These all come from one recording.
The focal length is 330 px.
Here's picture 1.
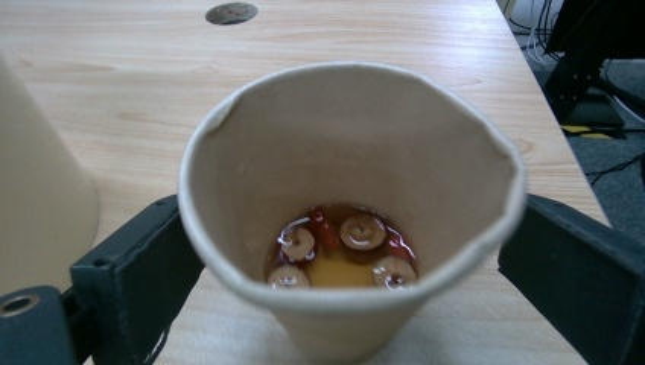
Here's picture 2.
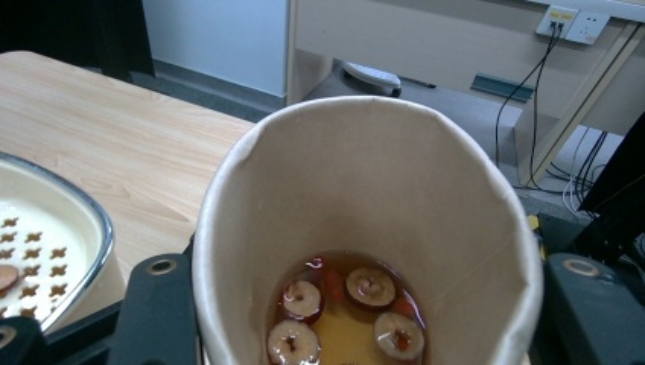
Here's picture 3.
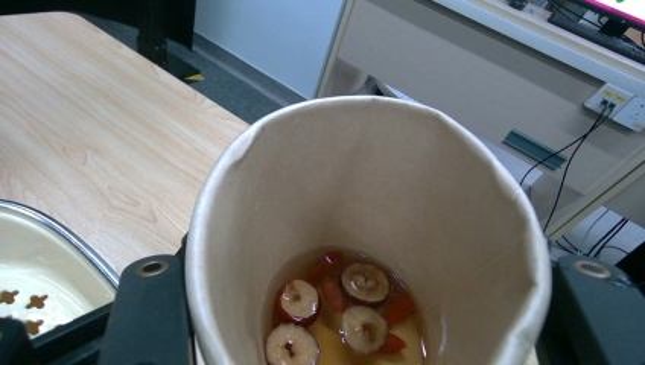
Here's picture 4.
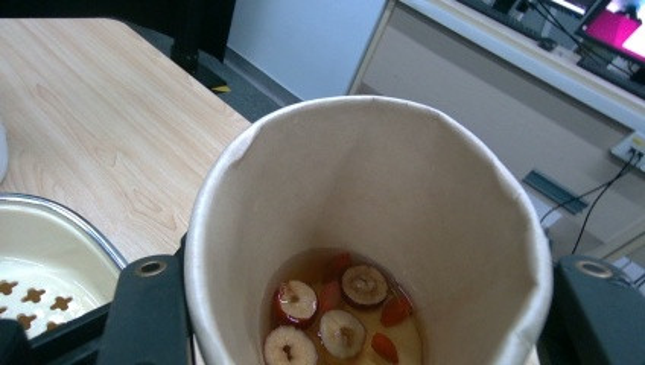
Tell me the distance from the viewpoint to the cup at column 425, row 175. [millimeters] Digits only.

103

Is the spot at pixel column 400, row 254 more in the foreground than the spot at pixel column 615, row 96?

yes

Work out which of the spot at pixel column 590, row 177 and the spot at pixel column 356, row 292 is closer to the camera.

spot at pixel column 356, row 292

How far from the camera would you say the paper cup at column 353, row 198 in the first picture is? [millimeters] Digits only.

138

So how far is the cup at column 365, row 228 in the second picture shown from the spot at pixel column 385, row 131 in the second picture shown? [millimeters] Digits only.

48

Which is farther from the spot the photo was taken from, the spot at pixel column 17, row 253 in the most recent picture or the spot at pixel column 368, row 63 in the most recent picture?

spot at pixel column 368, row 63 in the most recent picture

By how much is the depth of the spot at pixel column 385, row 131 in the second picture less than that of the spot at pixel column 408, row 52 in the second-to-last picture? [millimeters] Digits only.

1169

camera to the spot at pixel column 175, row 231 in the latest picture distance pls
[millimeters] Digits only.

299

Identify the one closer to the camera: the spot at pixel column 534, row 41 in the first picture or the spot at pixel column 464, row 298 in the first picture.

spot at pixel column 464, row 298 in the first picture

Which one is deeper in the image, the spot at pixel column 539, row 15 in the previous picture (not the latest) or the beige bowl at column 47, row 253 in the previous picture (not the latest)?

spot at pixel column 539, row 15 in the previous picture (not the latest)

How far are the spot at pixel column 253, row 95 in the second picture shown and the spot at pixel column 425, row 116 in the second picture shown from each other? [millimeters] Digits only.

1650

